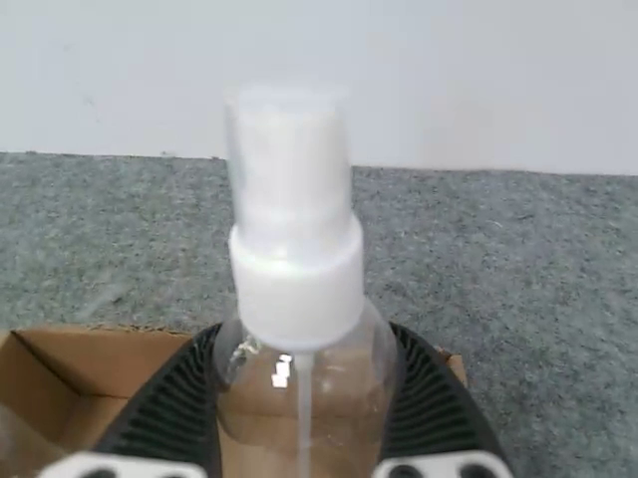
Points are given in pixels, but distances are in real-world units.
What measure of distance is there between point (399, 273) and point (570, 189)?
7.56 inches

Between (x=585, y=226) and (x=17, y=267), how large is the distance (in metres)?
0.488

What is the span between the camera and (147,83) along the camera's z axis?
0.430 m

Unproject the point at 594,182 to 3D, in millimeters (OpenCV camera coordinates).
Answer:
(252, -54, 426)

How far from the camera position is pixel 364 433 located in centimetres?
10.4

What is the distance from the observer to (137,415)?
0.279ft

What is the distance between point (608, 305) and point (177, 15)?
41.5 cm

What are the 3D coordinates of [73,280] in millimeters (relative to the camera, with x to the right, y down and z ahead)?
(-210, 33, 372)

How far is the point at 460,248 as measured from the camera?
37.9 cm

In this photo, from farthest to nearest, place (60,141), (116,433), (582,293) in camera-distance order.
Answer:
(60,141) > (582,293) > (116,433)

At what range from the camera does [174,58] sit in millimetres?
410

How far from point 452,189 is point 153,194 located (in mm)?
289

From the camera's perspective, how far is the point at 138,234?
40.0cm

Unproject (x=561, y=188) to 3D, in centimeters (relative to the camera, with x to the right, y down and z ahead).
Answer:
(21.9, -4.8, 42.2)

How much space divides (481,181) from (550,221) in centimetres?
7.6

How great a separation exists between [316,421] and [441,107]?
1.247 ft

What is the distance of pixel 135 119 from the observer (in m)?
0.457

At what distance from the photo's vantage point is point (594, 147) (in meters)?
0.435

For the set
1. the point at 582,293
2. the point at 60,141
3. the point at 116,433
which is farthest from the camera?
the point at 60,141

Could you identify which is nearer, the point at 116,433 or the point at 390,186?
the point at 116,433

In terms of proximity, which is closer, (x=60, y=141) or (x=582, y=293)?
(x=582, y=293)

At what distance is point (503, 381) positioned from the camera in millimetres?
306

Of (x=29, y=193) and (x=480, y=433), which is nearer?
(x=480, y=433)
